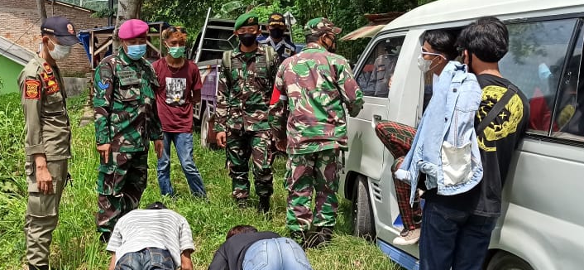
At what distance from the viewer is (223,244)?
3760mm

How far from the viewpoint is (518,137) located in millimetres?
3044

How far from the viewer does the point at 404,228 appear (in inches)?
157

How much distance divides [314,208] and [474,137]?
223 cm

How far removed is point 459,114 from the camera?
287cm

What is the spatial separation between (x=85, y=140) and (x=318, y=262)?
229 inches

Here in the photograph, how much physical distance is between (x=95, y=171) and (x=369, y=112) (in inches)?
145

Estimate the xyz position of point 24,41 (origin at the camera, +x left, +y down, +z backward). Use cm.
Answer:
(1629, -568, -3528)

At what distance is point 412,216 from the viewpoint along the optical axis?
3945 millimetres

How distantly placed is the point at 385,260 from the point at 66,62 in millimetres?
31360

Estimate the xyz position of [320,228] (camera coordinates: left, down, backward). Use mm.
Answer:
(-232, 768, -4877)

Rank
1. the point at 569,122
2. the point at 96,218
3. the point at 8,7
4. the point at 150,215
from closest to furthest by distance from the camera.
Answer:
the point at 569,122, the point at 150,215, the point at 96,218, the point at 8,7

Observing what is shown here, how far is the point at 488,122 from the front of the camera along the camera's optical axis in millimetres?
2920

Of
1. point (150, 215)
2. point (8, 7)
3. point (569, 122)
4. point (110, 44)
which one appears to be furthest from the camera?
point (8, 7)

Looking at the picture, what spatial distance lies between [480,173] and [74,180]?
503 centimetres

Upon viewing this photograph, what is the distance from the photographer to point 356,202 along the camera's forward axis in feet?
17.1

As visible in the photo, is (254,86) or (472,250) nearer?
(472,250)

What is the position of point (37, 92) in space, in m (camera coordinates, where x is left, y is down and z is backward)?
(1.74, -0.29, -3.96)

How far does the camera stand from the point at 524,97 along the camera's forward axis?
9.83 ft

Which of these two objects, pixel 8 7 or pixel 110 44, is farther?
pixel 8 7

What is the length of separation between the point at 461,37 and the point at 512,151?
0.62 m

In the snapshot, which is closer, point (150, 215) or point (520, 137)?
point (520, 137)

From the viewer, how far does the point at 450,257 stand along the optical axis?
3.07 m
